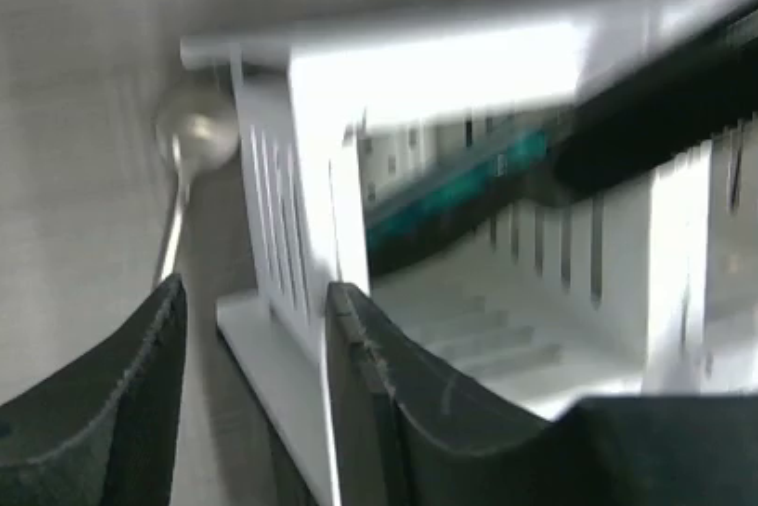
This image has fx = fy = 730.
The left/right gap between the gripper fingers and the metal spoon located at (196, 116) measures 0.025 m left.
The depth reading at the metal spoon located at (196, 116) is 0.257 m.
